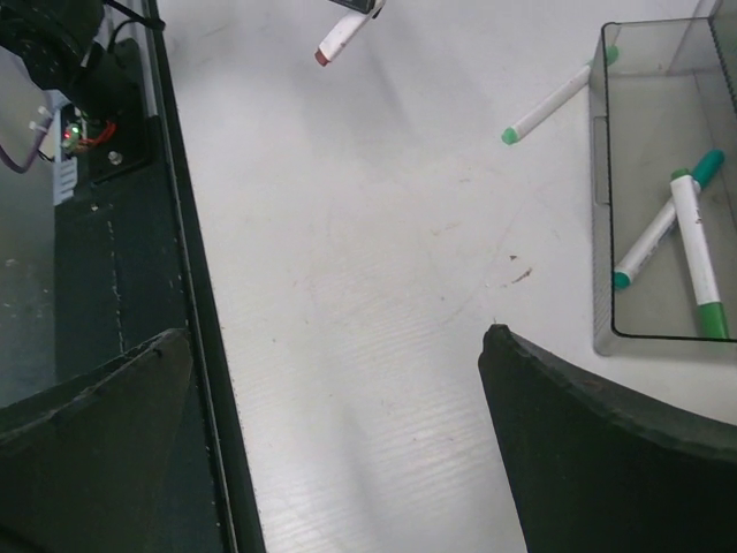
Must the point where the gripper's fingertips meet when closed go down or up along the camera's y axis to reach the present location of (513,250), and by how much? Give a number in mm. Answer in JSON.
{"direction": "up", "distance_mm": 38}

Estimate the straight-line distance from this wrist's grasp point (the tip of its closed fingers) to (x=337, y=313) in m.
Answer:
0.235

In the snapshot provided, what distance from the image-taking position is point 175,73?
1.763 feet

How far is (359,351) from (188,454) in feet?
0.489

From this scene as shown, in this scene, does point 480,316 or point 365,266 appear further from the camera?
point 365,266

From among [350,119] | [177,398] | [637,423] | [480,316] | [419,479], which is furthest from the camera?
[350,119]

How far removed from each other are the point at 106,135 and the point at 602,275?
1.599ft

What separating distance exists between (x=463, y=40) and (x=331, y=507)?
416 millimetres

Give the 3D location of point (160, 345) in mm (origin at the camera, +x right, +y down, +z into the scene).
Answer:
(-54, 18, 124)

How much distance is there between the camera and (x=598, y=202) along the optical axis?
33.4 cm

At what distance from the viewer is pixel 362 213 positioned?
1.364 feet

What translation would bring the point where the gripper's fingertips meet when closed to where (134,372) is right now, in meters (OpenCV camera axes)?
(-0.041, 0.002, -0.044)

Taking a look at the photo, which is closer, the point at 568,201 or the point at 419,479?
the point at 419,479

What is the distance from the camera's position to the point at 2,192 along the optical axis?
51.9cm

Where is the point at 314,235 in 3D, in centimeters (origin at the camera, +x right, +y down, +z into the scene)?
(-4.6, -3.4, 41.5)

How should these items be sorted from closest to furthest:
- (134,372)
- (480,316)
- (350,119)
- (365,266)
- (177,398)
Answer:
(134,372) < (177,398) < (480,316) < (365,266) < (350,119)

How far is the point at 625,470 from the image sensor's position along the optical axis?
77mm

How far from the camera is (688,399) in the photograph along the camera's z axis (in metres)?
0.316

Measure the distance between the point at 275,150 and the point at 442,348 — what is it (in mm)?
244

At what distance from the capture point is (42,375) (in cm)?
41.5

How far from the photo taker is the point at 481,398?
0.339 m

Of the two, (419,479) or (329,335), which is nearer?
(419,479)

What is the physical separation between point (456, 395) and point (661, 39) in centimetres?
30.9

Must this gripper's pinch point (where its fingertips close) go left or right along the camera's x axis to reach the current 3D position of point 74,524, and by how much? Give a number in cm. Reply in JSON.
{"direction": "left", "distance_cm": 4.0}

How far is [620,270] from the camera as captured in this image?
0.340 m

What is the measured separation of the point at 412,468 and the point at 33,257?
0.415 m

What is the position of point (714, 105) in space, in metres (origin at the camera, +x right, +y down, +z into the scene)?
(0.261, -0.129, 0.390)
